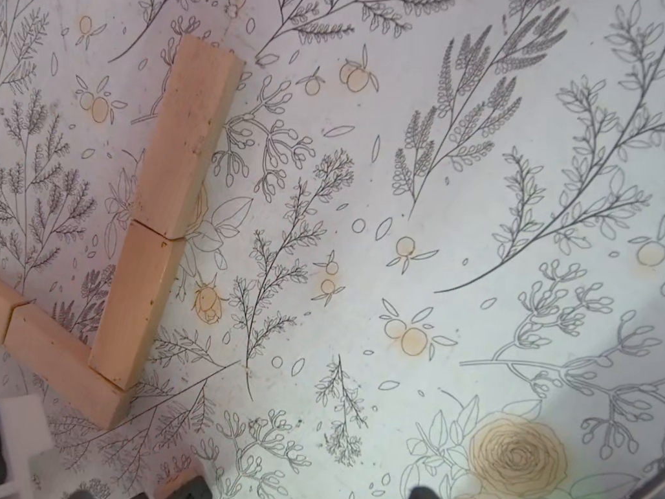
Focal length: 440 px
Operator: Which of these two is further from the camera: the spot at x=19, y=203, the spot at x=594, y=276? Reply in plain English.
Robot: I think the spot at x=19, y=203.
Operator: What's the z-distance of the spot at x=52, y=68 from the camera? Reply in plain English.
Robot: It's roughly 231 millimeters from the lens.
Operator: Does the camera see the spot at x=605, y=101 from a shorter distance than the spot at x=97, y=55? Reply YES or NO.
Robot: YES
Operator: How far is the spot at x=312, y=230 away from the spot at x=594, y=276? Reply in plain English.
Robot: About 119 millimeters.
Operator: i need the depth for the spot at x=535, y=459
Reply in plain English.
Robot: Depth: 215 millimeters.
Operator: Please compute the straight-line distance between the spot at x=605, y=101 and the spot at x=535, y=459. Reply in plain English.
Robot: That's roughly 144 millimeters.
Operator: What depth would a depth sensor at the camera report for the spot at x=312, y=230? Reply in plain English.
Robot: 219 millimeters or so.
